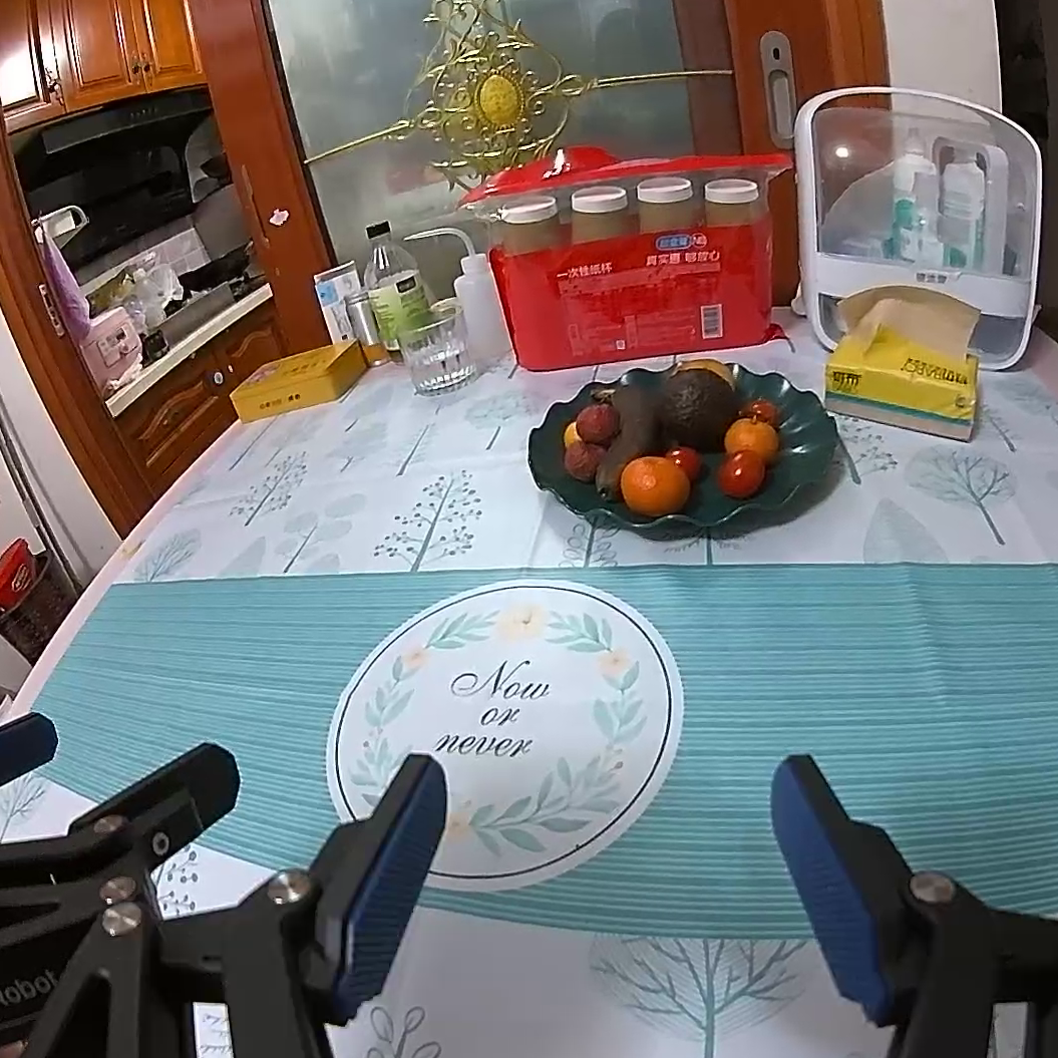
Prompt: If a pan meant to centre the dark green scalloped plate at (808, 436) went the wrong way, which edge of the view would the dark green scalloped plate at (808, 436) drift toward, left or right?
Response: right

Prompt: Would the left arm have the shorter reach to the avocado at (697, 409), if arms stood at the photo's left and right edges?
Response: no

